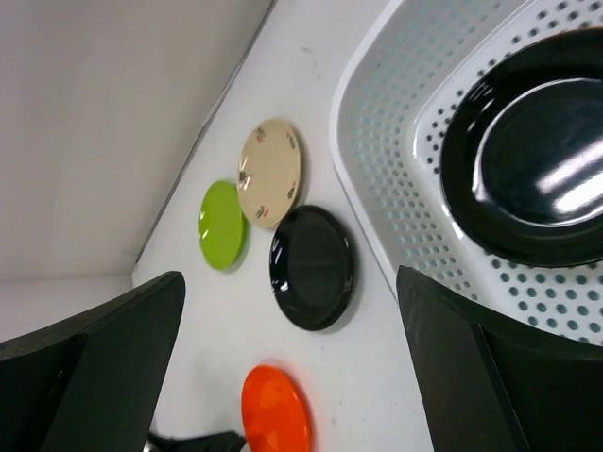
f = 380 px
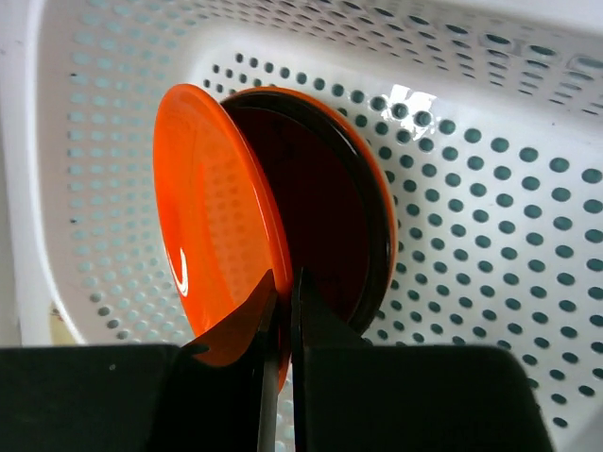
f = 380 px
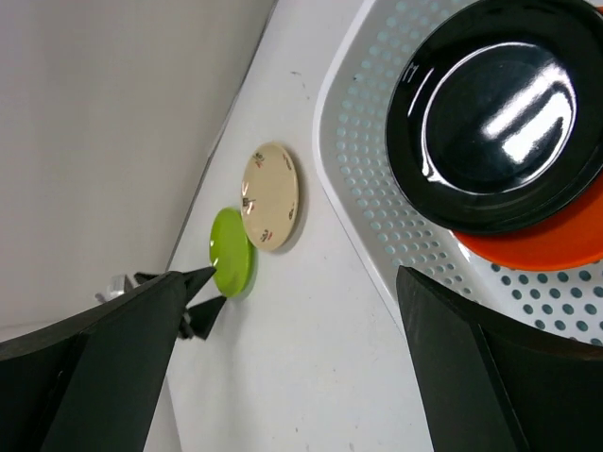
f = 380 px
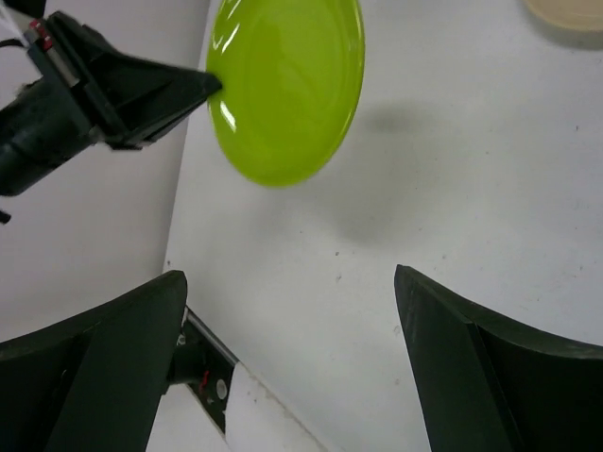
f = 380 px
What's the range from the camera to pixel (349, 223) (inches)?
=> Around 15.8 inches.
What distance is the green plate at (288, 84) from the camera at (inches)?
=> Around 9.7 inches.
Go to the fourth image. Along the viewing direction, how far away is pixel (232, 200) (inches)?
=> Around 24.1 inches.
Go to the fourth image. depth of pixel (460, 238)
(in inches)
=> Around 11.9 inches.
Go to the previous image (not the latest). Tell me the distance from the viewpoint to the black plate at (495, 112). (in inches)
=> Around 9.2 inches.
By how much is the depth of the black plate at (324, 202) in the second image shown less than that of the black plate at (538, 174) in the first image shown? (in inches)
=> 3.7 inches.
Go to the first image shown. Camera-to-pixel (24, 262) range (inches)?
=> Around 35.5 inches.
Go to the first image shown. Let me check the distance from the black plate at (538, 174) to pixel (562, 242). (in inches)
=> Around 2.1 inches.
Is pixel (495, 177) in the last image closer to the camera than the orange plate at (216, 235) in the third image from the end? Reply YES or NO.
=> NO.
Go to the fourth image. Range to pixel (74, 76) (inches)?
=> Around 10.5 inches.
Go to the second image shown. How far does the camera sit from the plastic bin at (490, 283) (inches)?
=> Around 6.8 inches.
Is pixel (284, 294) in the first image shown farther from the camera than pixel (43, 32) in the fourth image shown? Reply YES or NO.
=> YES.
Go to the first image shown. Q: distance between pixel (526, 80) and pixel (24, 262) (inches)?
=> Around 42.1 inches.
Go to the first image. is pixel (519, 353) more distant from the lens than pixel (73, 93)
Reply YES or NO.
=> NO.
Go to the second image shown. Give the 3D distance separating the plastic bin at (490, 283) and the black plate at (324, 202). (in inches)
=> Around 3.4 inches.
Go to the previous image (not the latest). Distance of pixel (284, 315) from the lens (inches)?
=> Around 20.3 inches.
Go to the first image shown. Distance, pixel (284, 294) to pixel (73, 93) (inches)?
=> Around 18.4 inches.
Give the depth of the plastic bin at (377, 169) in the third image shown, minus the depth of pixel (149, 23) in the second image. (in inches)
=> 4.8 inches.
